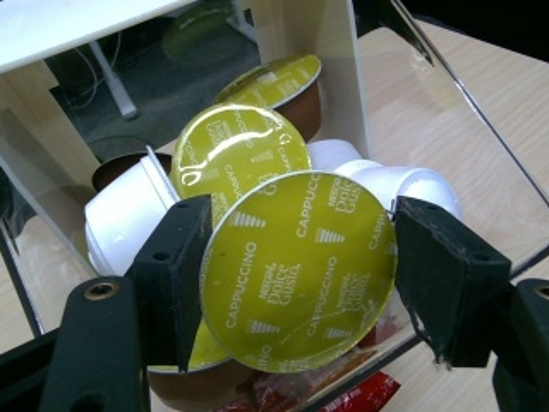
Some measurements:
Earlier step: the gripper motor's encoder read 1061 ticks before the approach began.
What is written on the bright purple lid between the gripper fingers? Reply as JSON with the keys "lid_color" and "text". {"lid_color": "yellow-green, not purple", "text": "CAPPUCCINO, Nescafé Dolce Gusto"}
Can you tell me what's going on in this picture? A dark two-fingered gripper is at a coffee pod with a printed lid, above a clear-sided container holding more pods, on a light wood surface.
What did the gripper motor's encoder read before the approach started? It read 1061 ticks.
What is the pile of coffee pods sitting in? A clear-sided container
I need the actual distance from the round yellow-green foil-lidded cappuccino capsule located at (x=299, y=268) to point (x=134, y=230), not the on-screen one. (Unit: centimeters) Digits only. 5.3
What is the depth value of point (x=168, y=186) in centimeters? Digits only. 10.4
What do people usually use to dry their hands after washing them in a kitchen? A towel
